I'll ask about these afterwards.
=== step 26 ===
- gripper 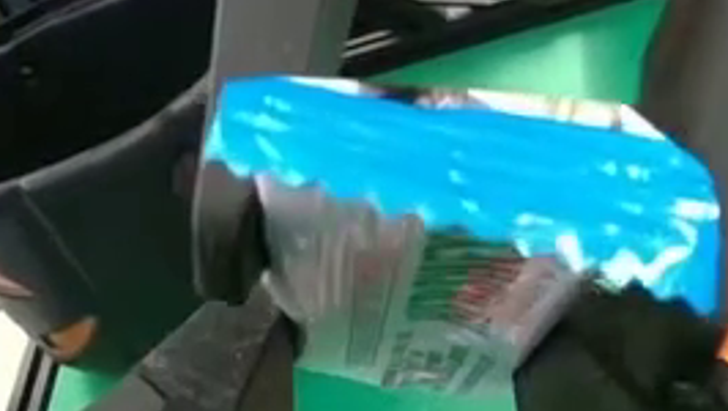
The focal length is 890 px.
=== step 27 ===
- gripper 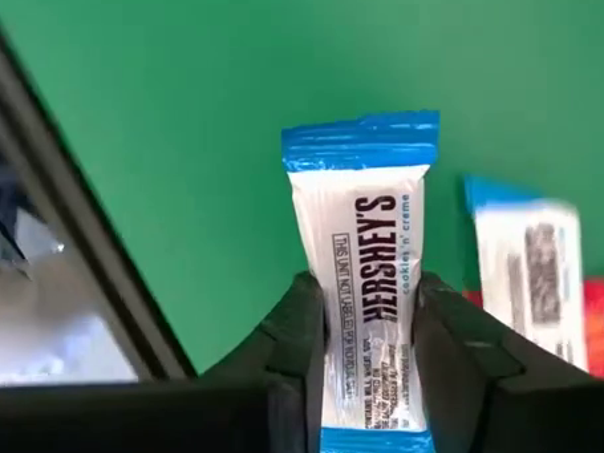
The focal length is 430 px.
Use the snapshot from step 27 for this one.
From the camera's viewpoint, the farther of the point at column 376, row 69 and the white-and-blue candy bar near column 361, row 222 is the point at column 376, row 69.
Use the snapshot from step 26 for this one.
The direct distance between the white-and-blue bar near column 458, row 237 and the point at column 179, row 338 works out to 1.1 in.
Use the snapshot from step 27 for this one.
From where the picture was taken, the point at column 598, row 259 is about 5.3 in away.
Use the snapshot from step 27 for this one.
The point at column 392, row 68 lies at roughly 5.3 in from the camera.
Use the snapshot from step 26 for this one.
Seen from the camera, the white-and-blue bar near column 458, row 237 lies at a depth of 2.9 in.
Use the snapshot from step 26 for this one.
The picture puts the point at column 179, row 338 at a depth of 3.2 in.
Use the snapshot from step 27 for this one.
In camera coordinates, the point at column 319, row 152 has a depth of 3.5 in.
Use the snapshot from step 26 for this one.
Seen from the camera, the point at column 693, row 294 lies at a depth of 2.9 in.
